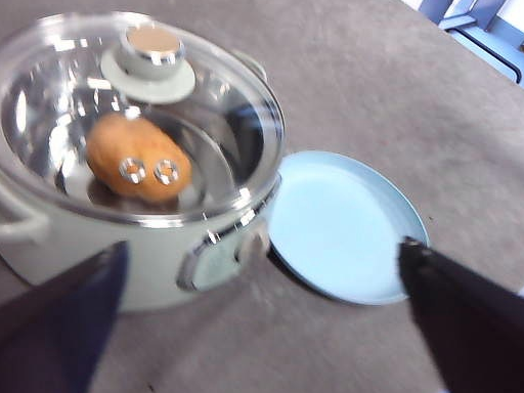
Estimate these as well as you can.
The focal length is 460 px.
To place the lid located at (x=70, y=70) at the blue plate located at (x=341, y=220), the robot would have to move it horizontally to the right in the image.
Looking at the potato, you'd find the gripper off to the right in this shot.
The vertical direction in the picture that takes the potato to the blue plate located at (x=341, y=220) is down.
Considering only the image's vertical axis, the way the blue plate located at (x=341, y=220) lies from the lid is down.
